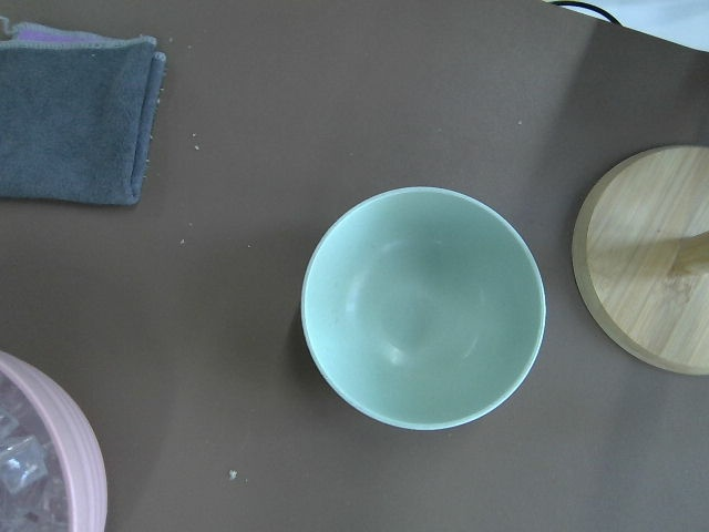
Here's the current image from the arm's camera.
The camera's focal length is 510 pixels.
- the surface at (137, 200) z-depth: 35 cm
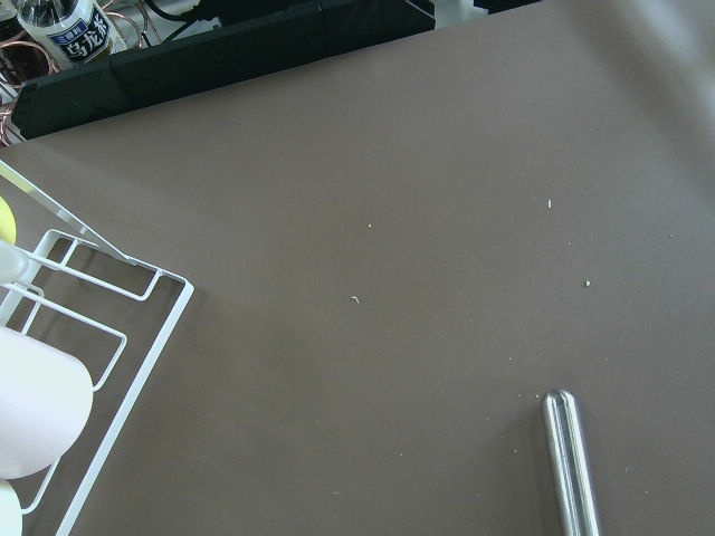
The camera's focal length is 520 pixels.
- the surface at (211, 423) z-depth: 37 cm
